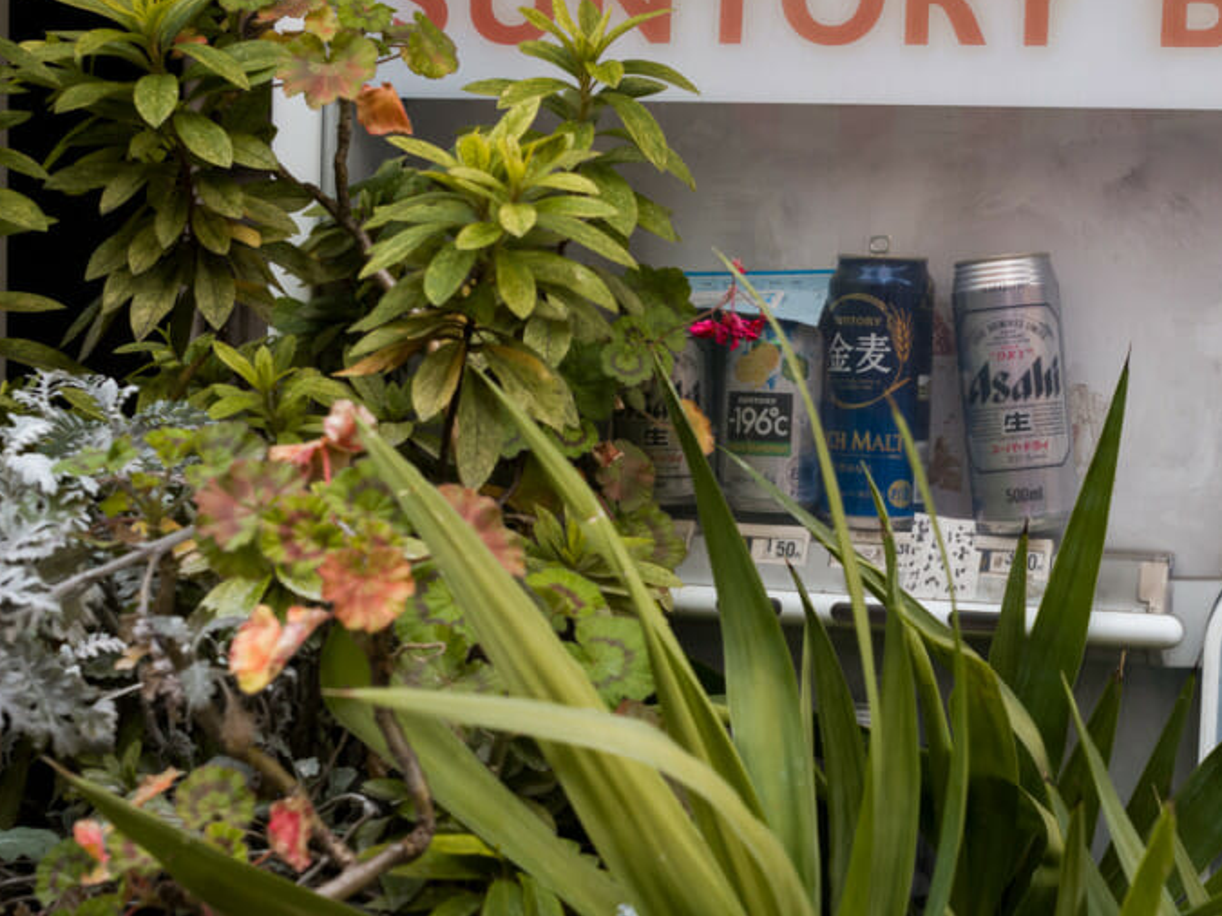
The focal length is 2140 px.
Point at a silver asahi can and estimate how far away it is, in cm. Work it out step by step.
Location: (1012, 391)
Endpoints: (1002, 256), (1021, 527)
Size in the image = sqrt((1021 - 1002)**2 + (527 - 256)**2) = 272 px
Actual size ~ 16.8 cm
Distance = focal length * actual size / size in the image = 2140 * 16.8 / 272 = 132.2 cm
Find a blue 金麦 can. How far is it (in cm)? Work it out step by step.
Location: (877, 381)
Endpoints: (875, 524), (878, 256)
Size in the image = sqrt((878 - 875)**2 + (524 - 256)**2) = 268 px
Actual size ~ 16.9 cm
Distance = focal length * actual size / size in the image = 2140 * 16.9 / 268 = 134.9 cm
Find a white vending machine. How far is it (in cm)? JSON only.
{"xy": [1202, 214], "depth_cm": 136.3}
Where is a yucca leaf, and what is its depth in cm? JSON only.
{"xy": [641, 802], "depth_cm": 87.6}
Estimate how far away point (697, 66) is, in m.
1.311
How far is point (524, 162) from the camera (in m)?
1.128
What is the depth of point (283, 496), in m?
0.930
